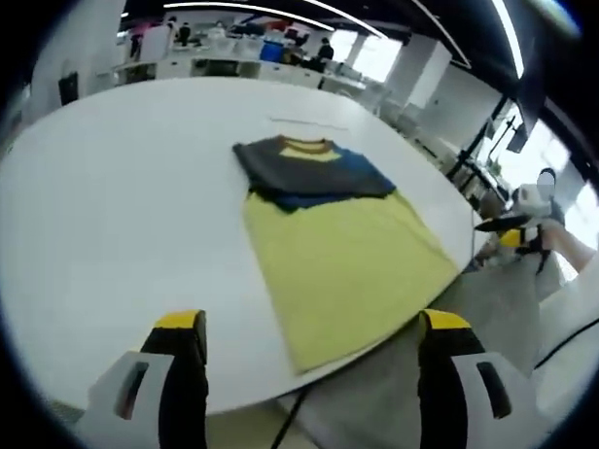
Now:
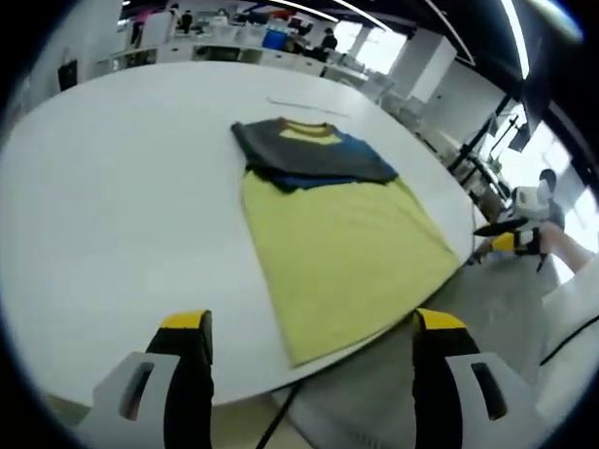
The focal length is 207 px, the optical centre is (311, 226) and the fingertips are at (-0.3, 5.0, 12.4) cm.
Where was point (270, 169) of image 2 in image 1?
[272, 190]
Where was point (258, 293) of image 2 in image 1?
[261, 305]
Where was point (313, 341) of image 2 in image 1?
[316, 350]
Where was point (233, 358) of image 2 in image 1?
[239, 367]
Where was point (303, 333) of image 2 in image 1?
[307, 343]
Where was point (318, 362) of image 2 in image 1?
[322, 370]
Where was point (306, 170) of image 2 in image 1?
[307, 189]
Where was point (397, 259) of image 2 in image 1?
[395, 270]
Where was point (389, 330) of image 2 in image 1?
[390, 337]
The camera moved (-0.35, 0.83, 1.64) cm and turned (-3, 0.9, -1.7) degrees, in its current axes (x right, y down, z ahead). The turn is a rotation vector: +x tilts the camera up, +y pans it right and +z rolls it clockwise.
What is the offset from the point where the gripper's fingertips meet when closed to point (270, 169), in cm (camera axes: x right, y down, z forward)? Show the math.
Match in image 1: (272, 190)
Lens distortion: small
Corrected for the turn = (272, 190) rotated by (3, -0.9, 1.7) degrees = (269, 177)
Parallax in y = 177 − 169 = 8 px, too small to triangulate
Depth ≈ 27.8 cm
Right of the camera ≈ -5.6 cm
Down from the camera ≈ -7.9 cm
From the fingertips = (right, down, depth) − fingertips = (-5.6, -7.9, 27.8) − (-0.3, 5.0, 12.4) = (-5.3, -12.9, 15.4) cm
Between the fingers? no
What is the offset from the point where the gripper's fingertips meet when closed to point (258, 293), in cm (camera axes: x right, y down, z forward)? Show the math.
Match in image 1: (261, 305)
Lens distortion: small
Corrected for the turn = (261, 305) rotated by (3, -0.9, 1.7) degrees = (256, 292)
Parallax in x = 256 − 258 = -2 px, too small to triangulate
Depth ≈ 18.5 cm
Right of the camera ≈ -5.0 cm
Down from the camera ≈ 6.4 cm
From the fingertips = (right, down, depth) − fingertips = (-5.0, 6.4, 18.5) − (-0.3, 5.0, 12.4) = (-4.7, 1.4, 6.1) cm
Between the fingers? no
